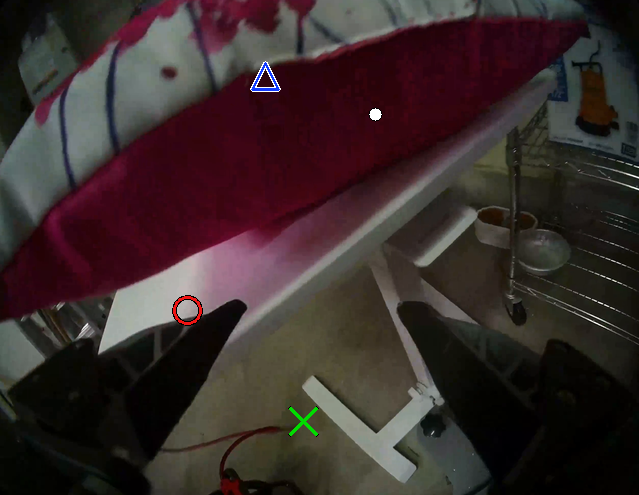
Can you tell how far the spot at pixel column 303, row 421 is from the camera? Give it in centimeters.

Looking through the camera, the spot at pixel column 303, row 421 is about 77.6 cm away.

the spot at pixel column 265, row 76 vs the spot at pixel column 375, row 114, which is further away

As for the spot at pixel column 265, row 76 and the spot at pixel column 375, row 114, the farther away is the spot at pixel column 375, row 114.

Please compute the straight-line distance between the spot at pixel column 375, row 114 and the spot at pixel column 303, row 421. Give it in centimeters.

From the spot at pixel column 375, row 114 to the spot at pixel column 303, row 421 it is 92.4 cm.

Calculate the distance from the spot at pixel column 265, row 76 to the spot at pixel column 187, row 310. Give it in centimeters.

The Euclidean distance from the spot at pixel column 265, row 76 to the spot at pixel column 187, row 310 measures 15.0 cm.

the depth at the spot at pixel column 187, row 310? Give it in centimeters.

From the look of it, the spot at pixel column 187, row 310 is 16.5 cm from the camera.

